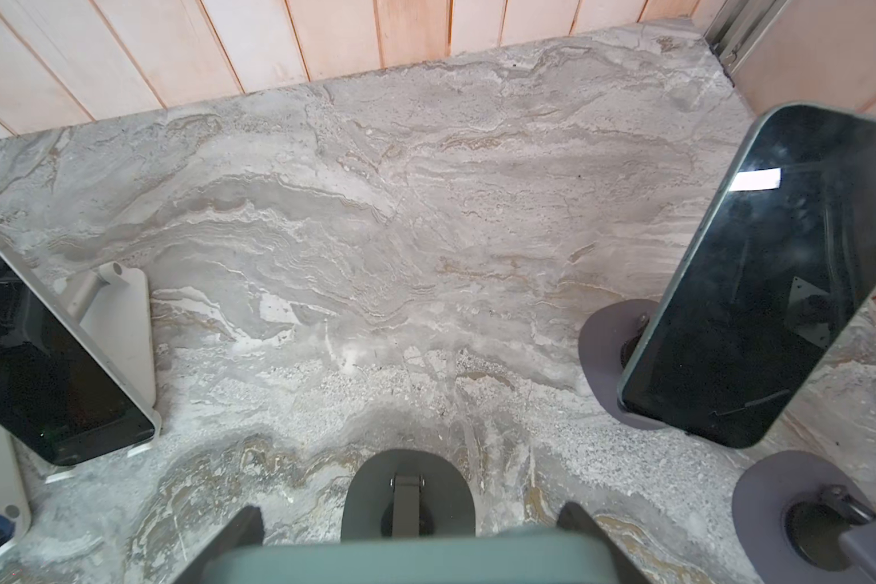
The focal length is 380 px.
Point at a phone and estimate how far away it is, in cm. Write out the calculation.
Location: (836, 182)
Endpoints: (707, 211), (851, 318)
Span in the image = √((851 - 707)² + (318 - 211)²) = 179 px
Physical span ≈ 7.6 cm
Depth = focal length × physical span / span in the image = 380 × 7.6 / 179 = 16.1 cm
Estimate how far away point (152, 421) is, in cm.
24.9
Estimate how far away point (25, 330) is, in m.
0.199
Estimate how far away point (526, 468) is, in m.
0.246
